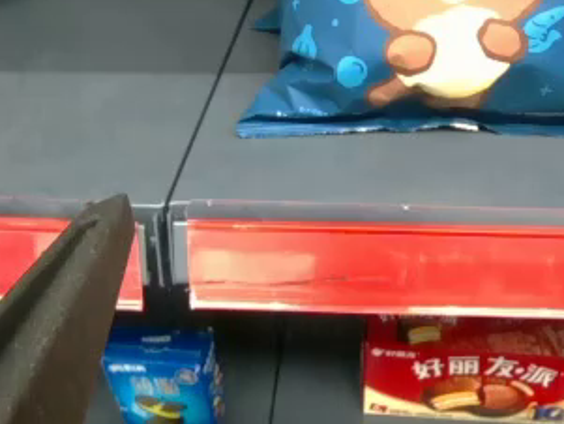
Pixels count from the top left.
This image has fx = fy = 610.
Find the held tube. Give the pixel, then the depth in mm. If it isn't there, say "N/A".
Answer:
N/A
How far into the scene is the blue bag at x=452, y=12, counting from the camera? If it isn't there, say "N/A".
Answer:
280 mm
